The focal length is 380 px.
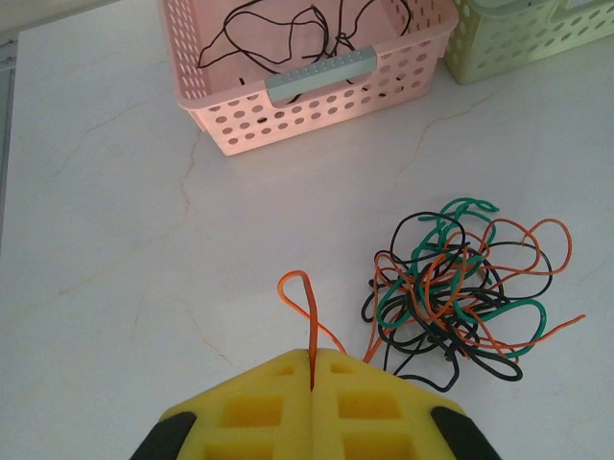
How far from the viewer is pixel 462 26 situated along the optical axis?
28.6cm

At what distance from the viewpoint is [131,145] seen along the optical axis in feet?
1.201

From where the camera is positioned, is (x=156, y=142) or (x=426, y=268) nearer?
(x=426, y=268)

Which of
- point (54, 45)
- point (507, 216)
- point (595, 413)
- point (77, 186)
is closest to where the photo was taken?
point (595, 413)

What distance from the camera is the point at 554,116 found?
0.313 metres

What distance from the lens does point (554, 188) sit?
29.1 centimetres

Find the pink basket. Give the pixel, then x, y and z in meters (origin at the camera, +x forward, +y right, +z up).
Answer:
(317, 80), at (0.262, 0.007, 0.103)

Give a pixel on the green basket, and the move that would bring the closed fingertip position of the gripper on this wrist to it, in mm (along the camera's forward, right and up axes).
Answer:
(537, 43), offset (210, 186, 186)

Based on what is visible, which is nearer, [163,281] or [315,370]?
[315,370]

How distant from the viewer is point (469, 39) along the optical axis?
28.5 centimetres

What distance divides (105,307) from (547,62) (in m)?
0.437

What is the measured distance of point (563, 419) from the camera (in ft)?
0.775

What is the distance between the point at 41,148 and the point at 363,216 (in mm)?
334

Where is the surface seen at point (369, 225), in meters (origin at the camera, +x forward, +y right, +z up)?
(0.302, 0.050, 0.003)

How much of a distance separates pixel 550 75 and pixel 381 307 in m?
0.256

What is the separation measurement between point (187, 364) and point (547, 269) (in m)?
0.274

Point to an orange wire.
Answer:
(309, 307)

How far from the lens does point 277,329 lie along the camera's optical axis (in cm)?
28.3

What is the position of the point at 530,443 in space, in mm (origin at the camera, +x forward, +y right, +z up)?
(234, 140, -134)

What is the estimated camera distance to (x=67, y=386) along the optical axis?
0.290 meters
